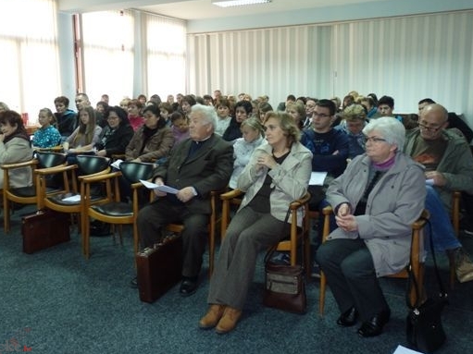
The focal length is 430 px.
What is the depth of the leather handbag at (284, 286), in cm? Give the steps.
Edge pixels: (274, 250), (275, 308)
True size ~ 33.7 cm
Size in the image = sqrt((275 - 274)**2 + (308 - 250)**2) = 58 px
Depth = focal length * true size / size in the image = 430 * 33.7 / 58 = 249.8 cm
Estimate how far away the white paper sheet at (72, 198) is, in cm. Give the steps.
Edge pixels: (60, 200), (81, 198)
True size ~ 16.7 cm
Size in the image = sqrt((81 - 60)**2 + (200 - 198)**2) = 21 px
Depth = focal length * true size / size in the image = 430 * 16.7 / 21 = 342.0 cm
